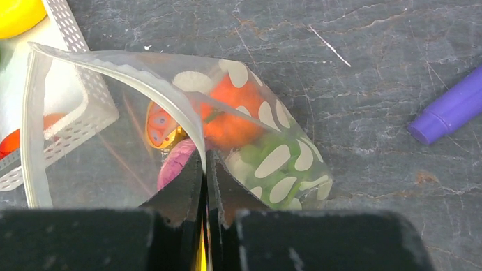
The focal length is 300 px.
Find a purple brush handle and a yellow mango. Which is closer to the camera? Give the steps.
Purple brush handle: pixel (480, 90), depth ≈ 27.0 cm
Yellow mango: pixel (13, 12), depth ≈ 42.4 cm
Comparison: 27.0 < 42.4
Closer to the camera: purple brush handle
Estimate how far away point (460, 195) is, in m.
0.280
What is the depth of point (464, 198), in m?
0.279
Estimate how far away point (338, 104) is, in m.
0.327
